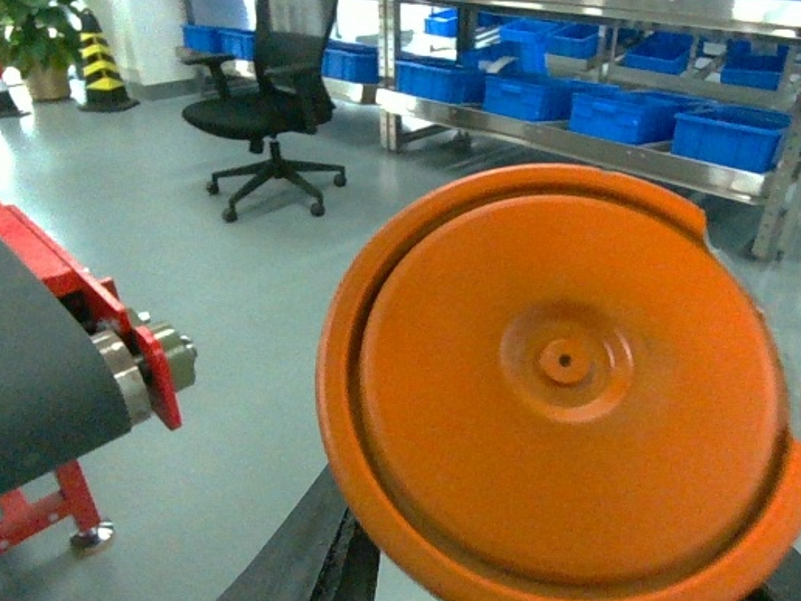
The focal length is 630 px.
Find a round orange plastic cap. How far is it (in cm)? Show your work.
Position in the image: (564, 396)
Opposite edges: (340, 488), (769, 332)
Apparent size = sqrt((769 - 340)^2 + (488 - 332)^2) = 456 px
Physical size: about 4.9 cm
Distance from the camera = focal length * physical size / apparent size = 630 * 4.9 / 456 = 6.8 cm
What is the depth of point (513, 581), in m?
0.064
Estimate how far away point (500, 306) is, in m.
0.066
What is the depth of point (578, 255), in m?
0.066
